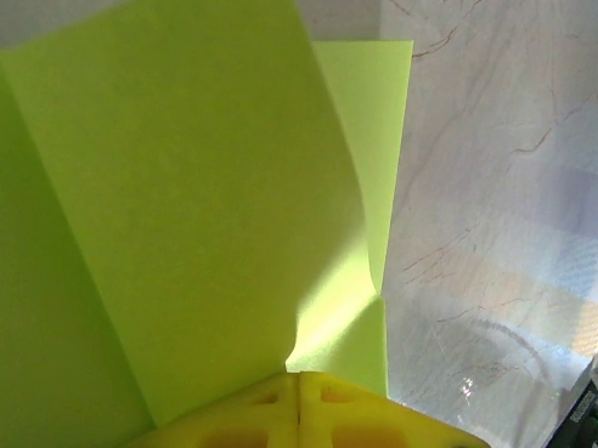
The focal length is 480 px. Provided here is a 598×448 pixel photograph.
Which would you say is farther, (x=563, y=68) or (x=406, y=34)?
(x=563, y=68)

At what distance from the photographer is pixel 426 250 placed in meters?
0.12

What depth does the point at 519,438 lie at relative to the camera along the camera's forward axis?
0.869 feet

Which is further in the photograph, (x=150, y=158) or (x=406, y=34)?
(x=406, y=34)

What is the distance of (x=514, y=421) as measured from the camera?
24.4 cm

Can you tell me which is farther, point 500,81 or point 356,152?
point 500,81

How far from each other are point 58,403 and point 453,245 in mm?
100

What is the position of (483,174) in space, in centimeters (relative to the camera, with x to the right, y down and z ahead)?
(4.9, -1.3, 12.7)

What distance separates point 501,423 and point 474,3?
0.20 metres

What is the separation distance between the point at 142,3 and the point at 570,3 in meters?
0.13

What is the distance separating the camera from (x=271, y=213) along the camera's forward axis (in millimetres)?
73

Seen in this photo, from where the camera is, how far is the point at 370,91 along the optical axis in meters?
0.08

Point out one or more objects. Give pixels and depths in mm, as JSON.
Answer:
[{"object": "paper", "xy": [179, 169], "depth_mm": 60}]

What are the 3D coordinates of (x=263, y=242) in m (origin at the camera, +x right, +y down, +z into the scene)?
(-0.006, 0.003, 0.074)

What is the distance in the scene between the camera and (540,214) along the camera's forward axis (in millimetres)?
171

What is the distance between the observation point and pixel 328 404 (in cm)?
7.7

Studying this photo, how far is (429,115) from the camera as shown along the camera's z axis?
0.327 feet
